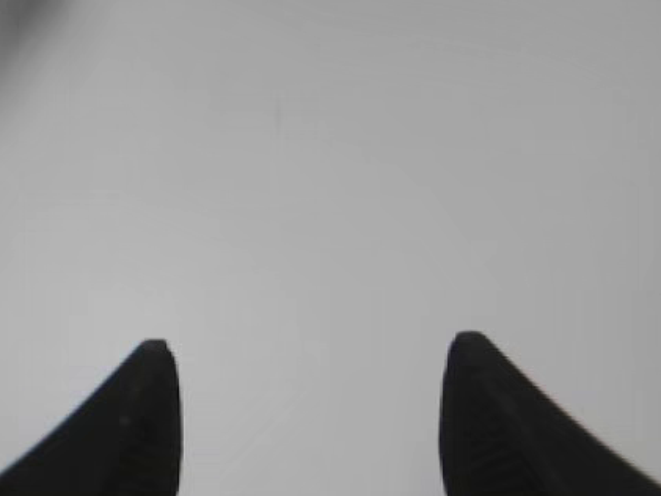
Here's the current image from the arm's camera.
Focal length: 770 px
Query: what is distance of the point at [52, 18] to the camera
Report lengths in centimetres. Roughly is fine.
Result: Maybe 45 centimetres.
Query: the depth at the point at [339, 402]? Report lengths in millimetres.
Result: 336 millimetres, roughly.
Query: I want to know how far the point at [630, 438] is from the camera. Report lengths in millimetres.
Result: I'd say 336 millimetres.
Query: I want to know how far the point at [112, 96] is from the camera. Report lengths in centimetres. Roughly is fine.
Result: Its depth is about 42 centimetres.
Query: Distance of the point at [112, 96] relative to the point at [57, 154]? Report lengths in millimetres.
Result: About 46 millimetres.
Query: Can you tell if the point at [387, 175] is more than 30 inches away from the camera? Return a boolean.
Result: False
